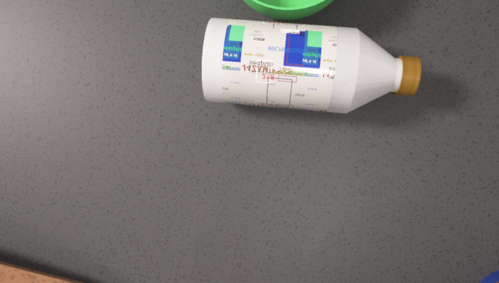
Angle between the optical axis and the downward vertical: 5 degrees
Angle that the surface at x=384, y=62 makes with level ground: 36 degrees
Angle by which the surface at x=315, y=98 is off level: 50 degrees
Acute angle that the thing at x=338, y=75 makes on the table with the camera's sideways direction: 5 degrees
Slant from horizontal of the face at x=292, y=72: 17 degrees
